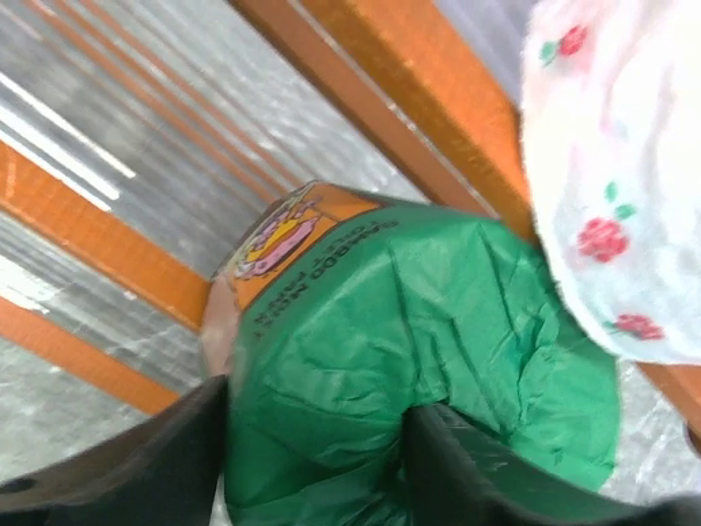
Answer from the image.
Q: Would you need to slide right to line up with the cream-wrapped roll seen at <645, 105>?
A: yes
Q: what's the forward distance to the cream-wrapped roll seen at <645, 105> from the fingertips along the gripper's axis
Give it in inches.
A: 0.2
